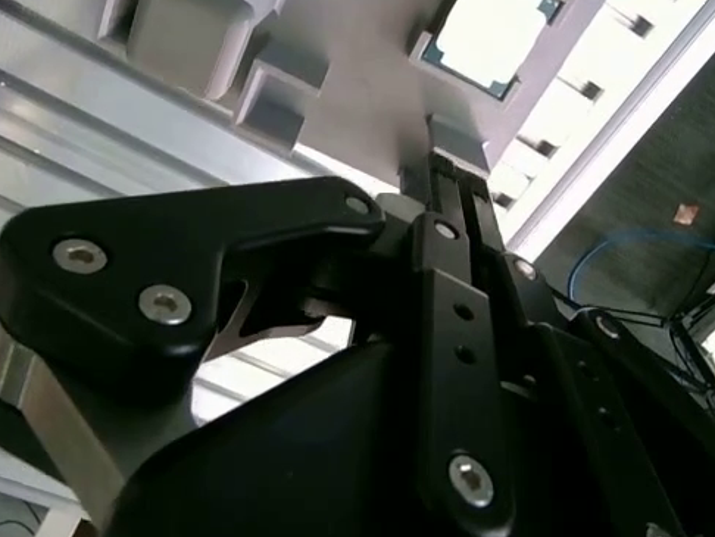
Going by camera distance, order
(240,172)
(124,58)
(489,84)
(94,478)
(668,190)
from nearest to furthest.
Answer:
1. (94,478)
2. (489,84)
3. (124,58)
4. (240,172)
5. (668,190)

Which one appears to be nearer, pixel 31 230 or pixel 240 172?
pixel 31 230

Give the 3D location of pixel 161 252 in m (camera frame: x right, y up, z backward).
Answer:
(-0.028, 0.002, -0.084)

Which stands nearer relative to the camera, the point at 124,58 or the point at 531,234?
the point at 124,58

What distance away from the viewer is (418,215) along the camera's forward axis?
0.126m

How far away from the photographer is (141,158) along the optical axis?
344mm

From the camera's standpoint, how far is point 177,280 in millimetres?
81

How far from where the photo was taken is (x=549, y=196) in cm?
34.1

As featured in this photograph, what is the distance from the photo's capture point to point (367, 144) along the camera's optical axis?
0.324m

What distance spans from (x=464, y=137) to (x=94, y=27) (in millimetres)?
201

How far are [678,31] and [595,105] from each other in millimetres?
54

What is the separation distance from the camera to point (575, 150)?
0.324 meters

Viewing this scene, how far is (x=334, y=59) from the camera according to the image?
0.297 meters

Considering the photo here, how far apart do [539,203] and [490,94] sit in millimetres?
84

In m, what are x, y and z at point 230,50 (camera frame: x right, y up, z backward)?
(-0.036, 0.062, -0.164)

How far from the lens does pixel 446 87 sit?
302 millimetres

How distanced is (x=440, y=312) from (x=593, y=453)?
0.096ft

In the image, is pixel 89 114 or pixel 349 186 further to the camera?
pixel 89 114

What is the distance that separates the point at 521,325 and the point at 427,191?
0.176 feet

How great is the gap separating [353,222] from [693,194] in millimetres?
1370

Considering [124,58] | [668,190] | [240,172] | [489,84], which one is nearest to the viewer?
[489,84]

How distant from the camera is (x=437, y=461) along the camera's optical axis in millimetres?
66

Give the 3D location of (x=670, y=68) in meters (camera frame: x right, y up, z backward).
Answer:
(0.167, 0.107, -0.293)
